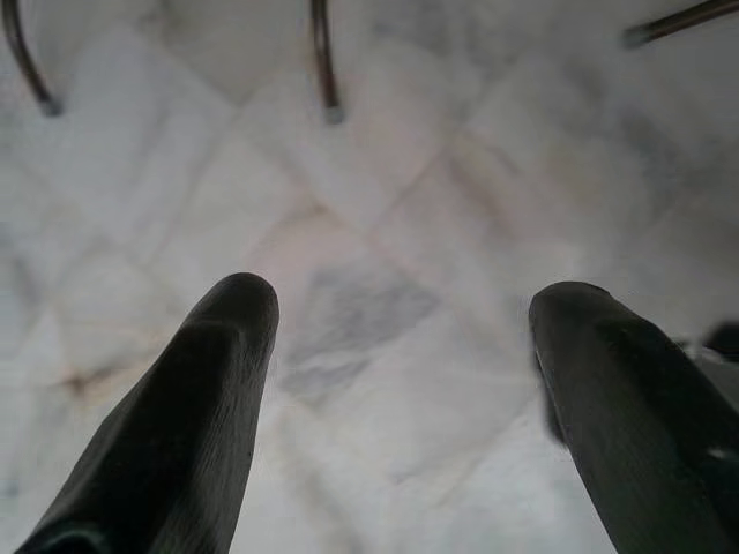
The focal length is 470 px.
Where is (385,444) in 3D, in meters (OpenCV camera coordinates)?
(0.017, 0.228, 0.641)

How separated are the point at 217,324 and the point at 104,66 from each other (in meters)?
0.940

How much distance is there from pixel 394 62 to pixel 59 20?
0.621 m

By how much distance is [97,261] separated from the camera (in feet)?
2.586

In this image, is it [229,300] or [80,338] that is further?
[80,338]

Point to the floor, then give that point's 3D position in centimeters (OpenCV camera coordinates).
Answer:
(381, 208), at (1.2, -9.4, 64.5)

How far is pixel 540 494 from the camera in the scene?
613mm

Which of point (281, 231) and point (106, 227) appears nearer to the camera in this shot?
point (281, 231)

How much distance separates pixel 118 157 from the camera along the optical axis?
31.43 inches

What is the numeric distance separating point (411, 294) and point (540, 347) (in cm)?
53.6

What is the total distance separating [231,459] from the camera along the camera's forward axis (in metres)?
0.070

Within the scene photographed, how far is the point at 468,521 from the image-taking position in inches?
24.55

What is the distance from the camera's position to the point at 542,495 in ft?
2.011

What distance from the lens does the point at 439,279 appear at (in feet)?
2.075

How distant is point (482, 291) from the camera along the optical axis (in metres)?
0.624

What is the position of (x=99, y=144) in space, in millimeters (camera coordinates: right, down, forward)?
(-469, -228, 805)

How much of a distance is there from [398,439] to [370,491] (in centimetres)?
8.3

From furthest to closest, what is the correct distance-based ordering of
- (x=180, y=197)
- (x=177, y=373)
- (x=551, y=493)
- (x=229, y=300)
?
(x=180, y=197) > (x=551, y=493) > (x=229, y=300) > (x=177, y=373)
